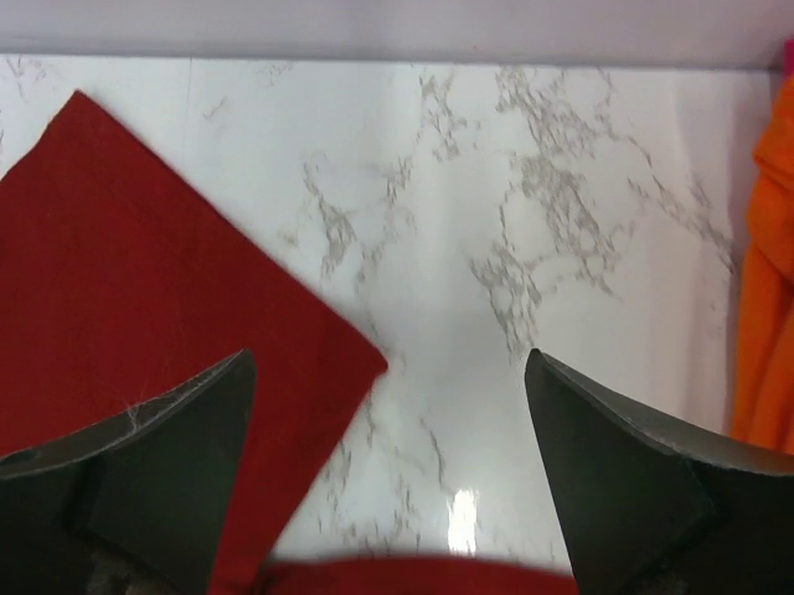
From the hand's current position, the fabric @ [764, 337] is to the right.
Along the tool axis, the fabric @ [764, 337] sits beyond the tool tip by 2.6 cm.
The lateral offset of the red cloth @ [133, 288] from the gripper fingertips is 11.1 cm to the left.
